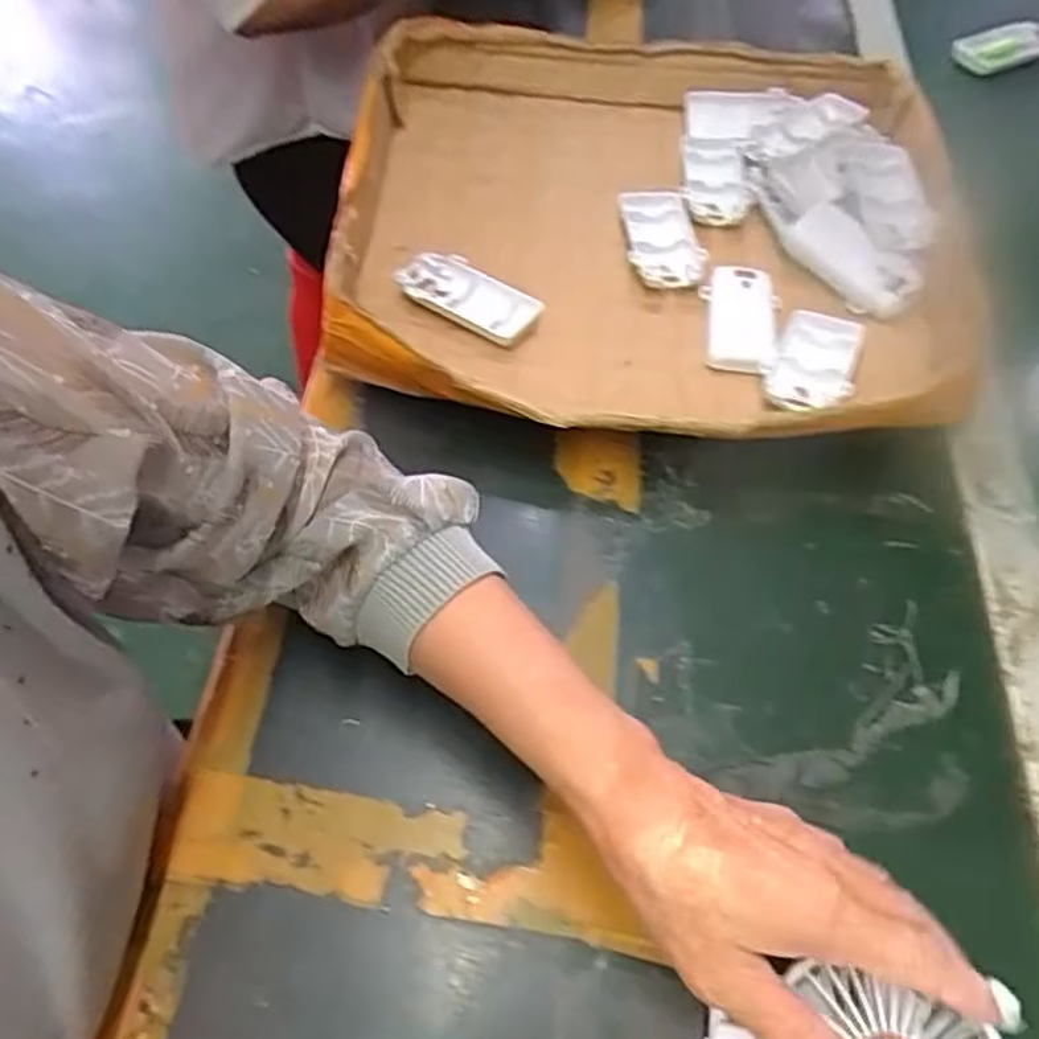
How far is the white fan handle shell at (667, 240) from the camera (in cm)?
58.2
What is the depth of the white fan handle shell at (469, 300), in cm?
54.1
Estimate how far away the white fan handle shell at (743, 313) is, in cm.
53.2
